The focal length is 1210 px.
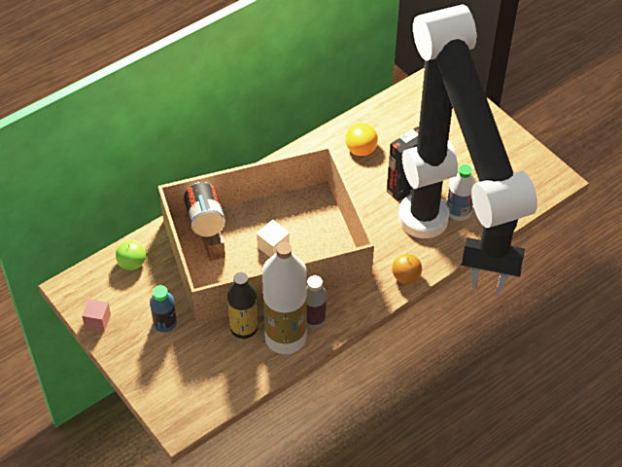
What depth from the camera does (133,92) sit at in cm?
273.7

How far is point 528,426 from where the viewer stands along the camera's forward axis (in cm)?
345.6

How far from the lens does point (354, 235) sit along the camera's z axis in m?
2.720

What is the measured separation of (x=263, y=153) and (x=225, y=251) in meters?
0.559

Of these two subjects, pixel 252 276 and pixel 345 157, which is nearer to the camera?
pixel 252 276

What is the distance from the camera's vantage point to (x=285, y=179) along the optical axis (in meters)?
2.795

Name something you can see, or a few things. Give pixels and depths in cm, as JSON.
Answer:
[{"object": "cube", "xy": [271, 237], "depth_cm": 268.1}, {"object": "bottle", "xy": [315, 303], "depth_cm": 252.2}]

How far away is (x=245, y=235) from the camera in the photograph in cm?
274.9

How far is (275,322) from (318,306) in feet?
0.364

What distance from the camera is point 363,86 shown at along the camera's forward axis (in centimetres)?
331.0

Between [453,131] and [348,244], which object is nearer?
[348,244]

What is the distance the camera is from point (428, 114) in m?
2.476

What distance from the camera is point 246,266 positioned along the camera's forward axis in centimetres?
269.7

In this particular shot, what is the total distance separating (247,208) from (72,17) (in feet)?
6.553

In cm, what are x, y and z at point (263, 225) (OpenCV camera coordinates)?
(-10.7, -1.9, 276.8)

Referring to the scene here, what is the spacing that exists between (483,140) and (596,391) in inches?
58.91

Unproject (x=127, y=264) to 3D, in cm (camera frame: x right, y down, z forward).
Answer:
(-40.0, 6.7, 265.2)

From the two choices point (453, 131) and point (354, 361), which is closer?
point (453, 131)
